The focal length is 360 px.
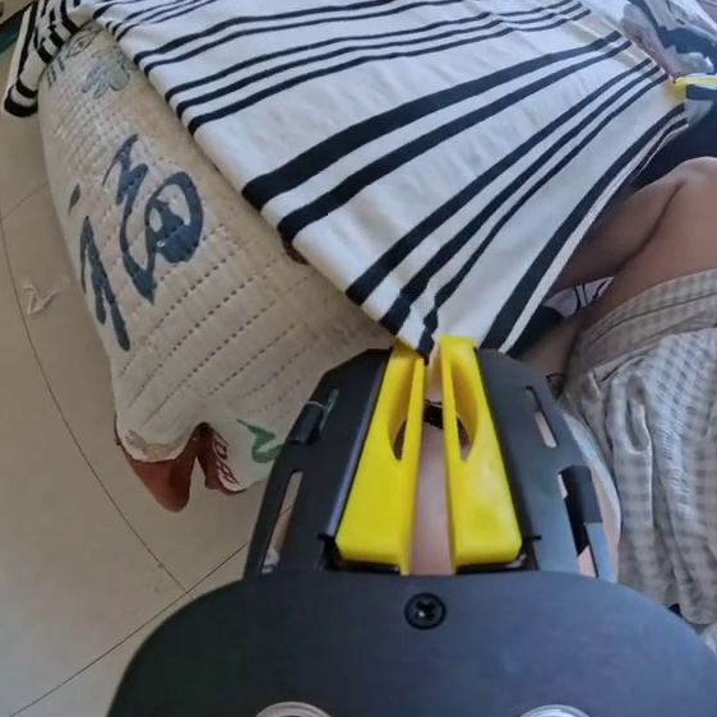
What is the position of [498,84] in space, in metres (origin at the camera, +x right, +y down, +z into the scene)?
(0.097, -0.210, 0.209)

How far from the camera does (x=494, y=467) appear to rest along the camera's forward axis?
0.073 metres

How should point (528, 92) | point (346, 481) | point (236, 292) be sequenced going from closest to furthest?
1. point (346, 481)
2. point (236, 292)
3. point (528, 92)

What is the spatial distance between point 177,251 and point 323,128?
0.095m

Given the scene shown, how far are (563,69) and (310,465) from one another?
1.327ft

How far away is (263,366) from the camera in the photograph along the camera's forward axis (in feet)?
0.577

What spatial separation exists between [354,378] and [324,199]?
0.091m

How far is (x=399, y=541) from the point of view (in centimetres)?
6.5

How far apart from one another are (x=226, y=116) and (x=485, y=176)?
151mm

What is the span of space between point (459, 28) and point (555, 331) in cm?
54.0

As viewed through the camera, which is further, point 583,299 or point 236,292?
point 583,299

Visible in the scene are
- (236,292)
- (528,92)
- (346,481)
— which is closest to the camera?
(346,481)

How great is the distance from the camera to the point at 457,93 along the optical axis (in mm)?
194

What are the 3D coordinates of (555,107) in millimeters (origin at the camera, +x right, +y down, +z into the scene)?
(157, -213, 223)

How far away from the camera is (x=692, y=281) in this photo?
0.364 metres

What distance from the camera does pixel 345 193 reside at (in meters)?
0.155

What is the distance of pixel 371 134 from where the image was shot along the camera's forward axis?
16.8 cm

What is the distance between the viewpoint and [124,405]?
0.634ft

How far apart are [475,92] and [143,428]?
0.312 m

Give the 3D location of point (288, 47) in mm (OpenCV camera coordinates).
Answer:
(-56, -195, 177)

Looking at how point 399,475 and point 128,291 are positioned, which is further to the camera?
point 128,291

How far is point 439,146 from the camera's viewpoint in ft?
0.587

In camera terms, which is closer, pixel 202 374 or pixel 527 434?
pixel 527 434
